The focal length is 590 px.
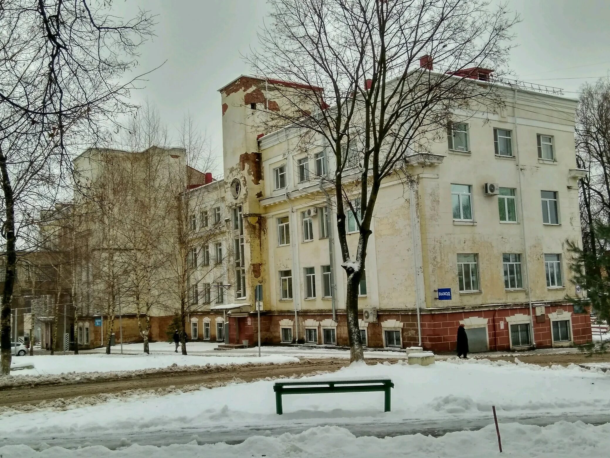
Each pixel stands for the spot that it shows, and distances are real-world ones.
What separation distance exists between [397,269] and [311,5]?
14.9 metres

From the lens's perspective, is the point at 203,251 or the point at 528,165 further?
the point at 203,251

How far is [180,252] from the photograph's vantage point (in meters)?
29.9

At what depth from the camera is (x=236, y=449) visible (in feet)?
26.1

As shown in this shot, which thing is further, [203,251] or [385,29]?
[203,251]

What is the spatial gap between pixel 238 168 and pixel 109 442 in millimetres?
30489

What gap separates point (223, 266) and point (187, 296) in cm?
1084

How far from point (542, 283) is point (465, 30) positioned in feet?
60.9

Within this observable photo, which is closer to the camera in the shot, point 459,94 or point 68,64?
point 68,64

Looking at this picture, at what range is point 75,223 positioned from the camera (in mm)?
30047

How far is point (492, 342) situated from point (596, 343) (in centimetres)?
1508

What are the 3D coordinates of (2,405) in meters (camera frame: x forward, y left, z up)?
(13.75, 6.99, -4.07)

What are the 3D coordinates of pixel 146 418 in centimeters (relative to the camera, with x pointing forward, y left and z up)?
(1059, 282, -338)

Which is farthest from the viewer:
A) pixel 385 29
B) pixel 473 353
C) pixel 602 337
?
pixel 602 337

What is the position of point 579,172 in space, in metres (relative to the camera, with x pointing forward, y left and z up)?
(33.62, -15.55, 3.19)

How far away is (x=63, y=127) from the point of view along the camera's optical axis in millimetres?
8320

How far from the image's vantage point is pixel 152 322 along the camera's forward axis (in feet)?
169

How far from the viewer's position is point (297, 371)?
742 inches

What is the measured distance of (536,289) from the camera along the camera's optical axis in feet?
102

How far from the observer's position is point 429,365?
15211 millimetres

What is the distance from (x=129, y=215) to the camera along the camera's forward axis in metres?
35.8

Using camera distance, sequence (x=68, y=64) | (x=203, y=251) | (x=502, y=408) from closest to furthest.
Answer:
1. (x=68, y=64)
2. (x=502, y=408)
3. (x=203, y=251)

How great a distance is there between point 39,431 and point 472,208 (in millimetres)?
23721
